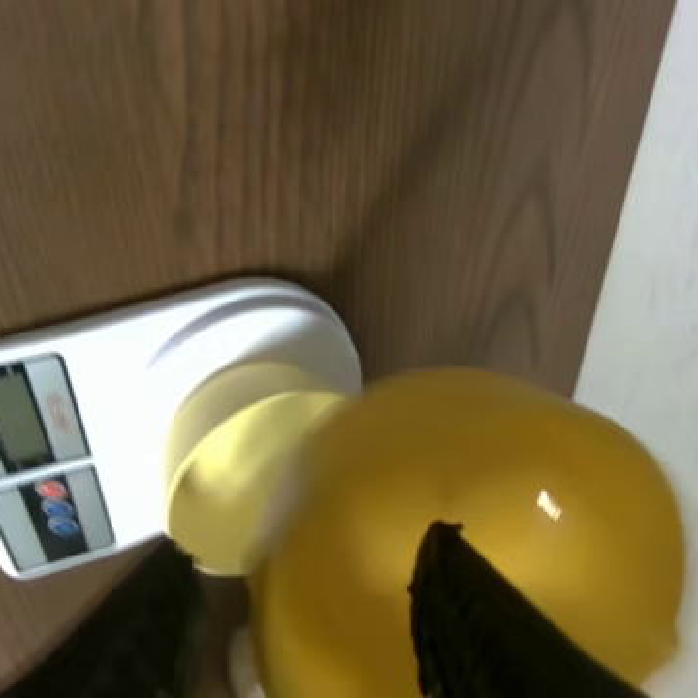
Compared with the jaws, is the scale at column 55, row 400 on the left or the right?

Left for the scale.

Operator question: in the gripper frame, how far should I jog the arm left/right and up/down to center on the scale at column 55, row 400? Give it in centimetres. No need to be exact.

It's 12 cm to the left and 8 cm down.

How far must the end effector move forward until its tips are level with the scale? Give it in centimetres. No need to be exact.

Approximately 19 cm.

